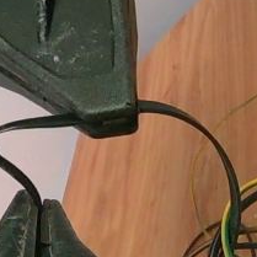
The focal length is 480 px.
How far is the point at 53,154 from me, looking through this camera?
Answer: 0.835 m
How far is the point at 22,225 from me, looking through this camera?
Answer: 0.110 m
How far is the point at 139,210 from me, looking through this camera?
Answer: 0.530 m
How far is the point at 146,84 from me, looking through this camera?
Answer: 0.692 m
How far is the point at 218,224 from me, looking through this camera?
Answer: 0.399 m
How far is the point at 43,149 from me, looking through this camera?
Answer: 0.828 m
